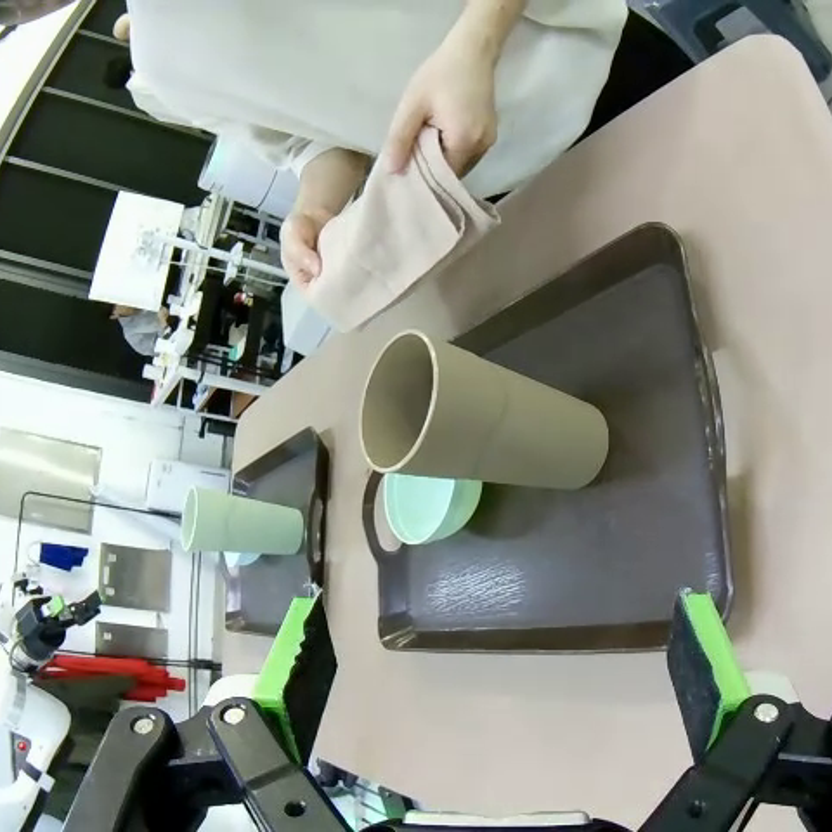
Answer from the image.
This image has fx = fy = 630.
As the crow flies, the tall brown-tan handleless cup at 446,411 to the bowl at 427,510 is 221 millimetres.
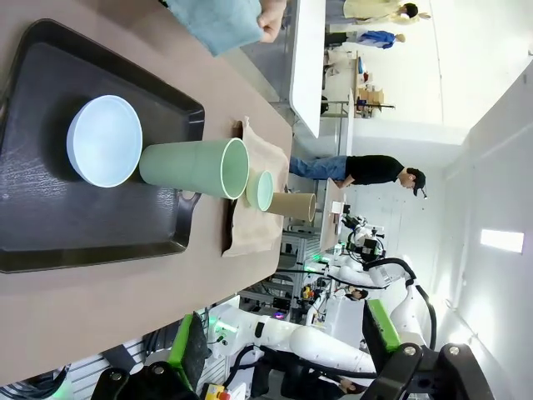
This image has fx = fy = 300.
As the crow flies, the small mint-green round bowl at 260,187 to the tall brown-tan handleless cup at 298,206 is 139 millimetres.
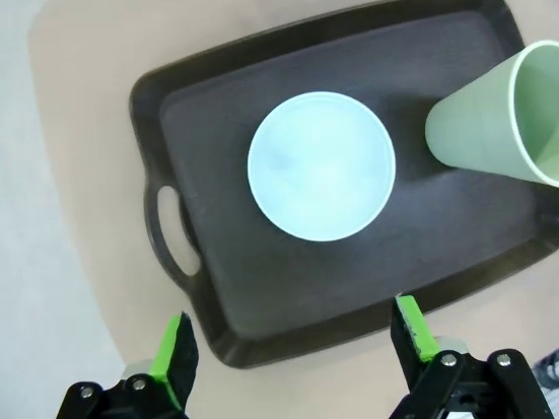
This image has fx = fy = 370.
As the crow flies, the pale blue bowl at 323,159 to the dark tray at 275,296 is 138 millimetres.
